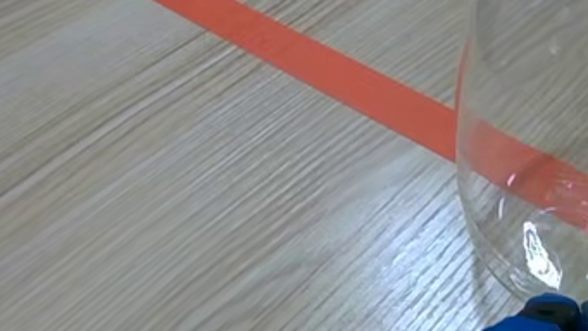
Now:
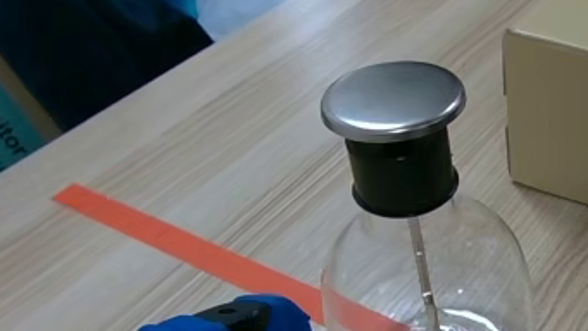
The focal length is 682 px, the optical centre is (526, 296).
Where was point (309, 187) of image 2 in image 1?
out of view
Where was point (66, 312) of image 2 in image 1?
[19, 82]
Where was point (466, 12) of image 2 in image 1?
out of view
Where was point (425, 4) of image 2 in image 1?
out of view
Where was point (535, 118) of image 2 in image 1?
out of view
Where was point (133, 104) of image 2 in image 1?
out of view
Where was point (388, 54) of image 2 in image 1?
out of view
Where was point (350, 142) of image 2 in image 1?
out of view
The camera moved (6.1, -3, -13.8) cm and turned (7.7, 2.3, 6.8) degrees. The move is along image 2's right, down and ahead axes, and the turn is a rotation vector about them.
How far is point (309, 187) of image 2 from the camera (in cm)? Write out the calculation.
Match in image 1: out of view, so can't triangulate
Depth ≈ 44.1 cm
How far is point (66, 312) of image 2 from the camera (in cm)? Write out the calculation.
Match in image 1: (19, 82)
Lens distortion: too large to triangulate
Depth ≈ 37.5 cm
